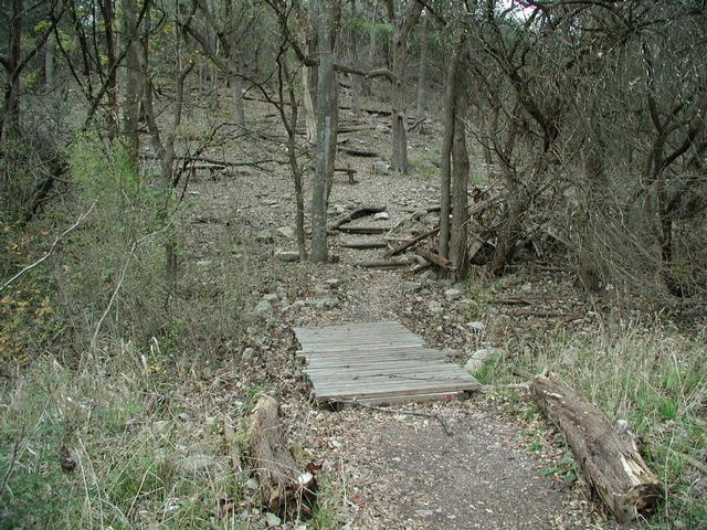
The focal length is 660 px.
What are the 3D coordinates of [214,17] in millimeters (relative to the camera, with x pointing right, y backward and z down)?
(-2405, -11430, -4302)

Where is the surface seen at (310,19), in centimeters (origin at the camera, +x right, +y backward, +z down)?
(-68, -1060, -396)

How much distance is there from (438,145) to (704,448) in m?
19.2

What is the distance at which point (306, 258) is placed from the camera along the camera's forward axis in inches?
399

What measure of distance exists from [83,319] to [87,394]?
6.14 ft

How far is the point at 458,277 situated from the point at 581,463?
17.5 ft

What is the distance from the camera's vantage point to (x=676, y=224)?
7156 mm

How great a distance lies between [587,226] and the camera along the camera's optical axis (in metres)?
7.08

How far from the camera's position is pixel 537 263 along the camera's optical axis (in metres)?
9.61

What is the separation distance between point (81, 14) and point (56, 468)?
27.0 feet

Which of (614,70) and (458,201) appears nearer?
(614,70)

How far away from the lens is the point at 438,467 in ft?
13.9

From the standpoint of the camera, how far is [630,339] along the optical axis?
573cm

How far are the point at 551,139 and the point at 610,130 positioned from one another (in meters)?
0.82

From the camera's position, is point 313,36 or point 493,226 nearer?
point 493,226

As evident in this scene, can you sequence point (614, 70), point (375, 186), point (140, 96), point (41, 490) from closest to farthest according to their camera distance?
point (41, 490), point (614, 70), point (140, 96), point (375, 186)

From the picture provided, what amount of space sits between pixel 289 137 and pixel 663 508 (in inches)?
287

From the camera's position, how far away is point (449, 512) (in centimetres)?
372

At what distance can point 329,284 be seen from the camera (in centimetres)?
902

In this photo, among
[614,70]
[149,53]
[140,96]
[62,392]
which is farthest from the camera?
[149,53]

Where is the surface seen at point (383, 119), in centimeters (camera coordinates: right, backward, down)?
(118, -2555, -563)

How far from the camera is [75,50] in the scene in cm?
991

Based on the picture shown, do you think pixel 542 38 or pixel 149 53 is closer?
pixel 542 38
